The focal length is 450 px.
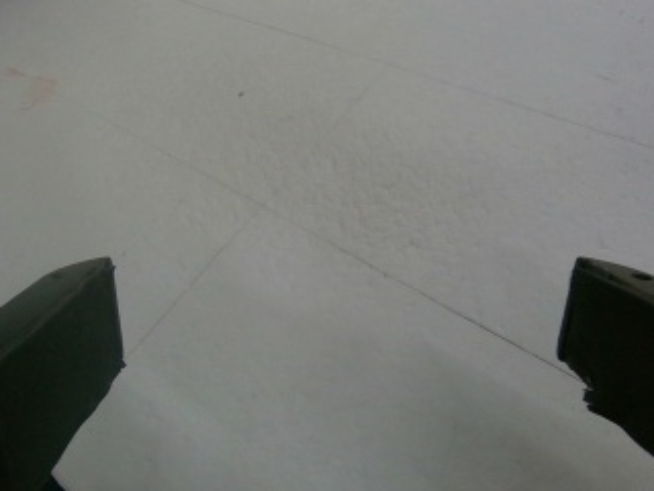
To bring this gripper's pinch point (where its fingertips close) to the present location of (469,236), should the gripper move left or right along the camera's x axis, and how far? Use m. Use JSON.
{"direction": "right", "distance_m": 0.049}

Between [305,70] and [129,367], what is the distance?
6.10 inches

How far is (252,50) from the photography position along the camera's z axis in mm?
228

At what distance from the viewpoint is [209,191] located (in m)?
0.18

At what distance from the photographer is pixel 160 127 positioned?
205 mm

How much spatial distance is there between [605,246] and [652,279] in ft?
0.27

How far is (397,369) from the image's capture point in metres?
0.14

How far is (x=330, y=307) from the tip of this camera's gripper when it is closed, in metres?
0.04

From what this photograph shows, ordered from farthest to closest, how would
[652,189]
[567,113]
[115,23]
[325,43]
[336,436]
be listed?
[115,23] → [325,43] → [567,113] → [652,189] → [336,436]

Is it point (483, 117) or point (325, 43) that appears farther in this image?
point (325, 43)

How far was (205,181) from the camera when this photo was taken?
0.611ft

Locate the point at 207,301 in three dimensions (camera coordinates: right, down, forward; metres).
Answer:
(-0.043, 0.020, 0.157)

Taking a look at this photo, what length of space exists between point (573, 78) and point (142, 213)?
0.629 feet

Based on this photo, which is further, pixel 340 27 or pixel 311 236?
pixel 340 27

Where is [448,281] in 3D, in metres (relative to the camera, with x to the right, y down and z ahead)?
(0.041, 0.012, 0.153)

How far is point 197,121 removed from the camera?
20.5 cm

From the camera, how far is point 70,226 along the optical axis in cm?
18.1

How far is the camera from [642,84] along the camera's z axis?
0.19 meters

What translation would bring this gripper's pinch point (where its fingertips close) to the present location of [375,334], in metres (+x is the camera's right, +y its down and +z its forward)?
(0.014, 0.023, 0.033)

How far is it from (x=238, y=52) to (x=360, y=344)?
168mm

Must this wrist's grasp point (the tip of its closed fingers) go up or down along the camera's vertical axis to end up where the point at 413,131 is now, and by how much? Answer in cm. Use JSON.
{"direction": "up", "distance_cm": 5.4}

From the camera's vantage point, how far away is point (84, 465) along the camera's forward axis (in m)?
0.13

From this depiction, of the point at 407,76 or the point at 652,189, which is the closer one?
the point at 652,189

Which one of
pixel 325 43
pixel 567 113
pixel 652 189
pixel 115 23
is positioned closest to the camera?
pixel 652 189

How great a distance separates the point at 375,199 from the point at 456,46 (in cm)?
9.7

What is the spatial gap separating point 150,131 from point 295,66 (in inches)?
3.04

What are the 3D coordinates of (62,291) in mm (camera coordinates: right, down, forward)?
(-44, 8, 70)
